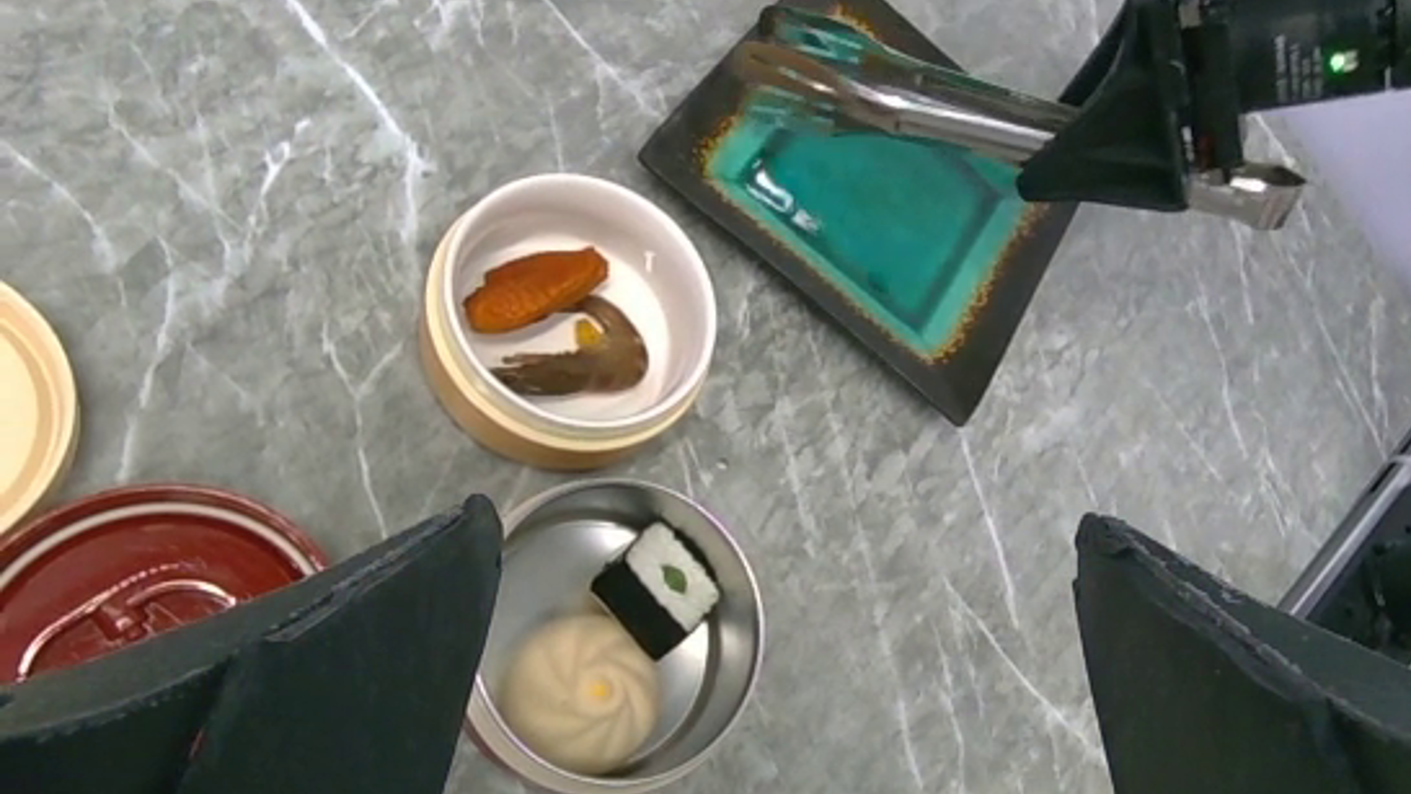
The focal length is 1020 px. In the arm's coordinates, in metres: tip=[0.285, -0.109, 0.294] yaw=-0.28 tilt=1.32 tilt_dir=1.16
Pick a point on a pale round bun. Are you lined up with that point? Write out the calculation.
Pale round bun: pixel (582, 691)
Spot straight below the gripper: (474, 723)
Gap right in the picture ≈ 0.029 m
Gap up in the picture ≈ 0.008 m
Picture right, in the arm's axes = (cos(yaw), sin(yaw)) = (cos(-0.28), sin(-0.28)) = (0.961, -0.276)
Picture up, in the arm's axes = (-sin(yaw), cos(yaw)) = (0.276, 0.961)
Move = gap right × picture right + gap up × picture up = 0.029 × (0.961, -0.276) + 0.008 × (0.276, 0.961) = (0.030, 0.000) m
Goal = tip + move = (0.285, -0.109) + (0.030, 0.000) = (0.315, -0.109) m
Distance to move = √(0.030² + 0.000²) = 0.030 m
Lined up (within 0.02 m)? 0.030 ≥ 0.02, so no
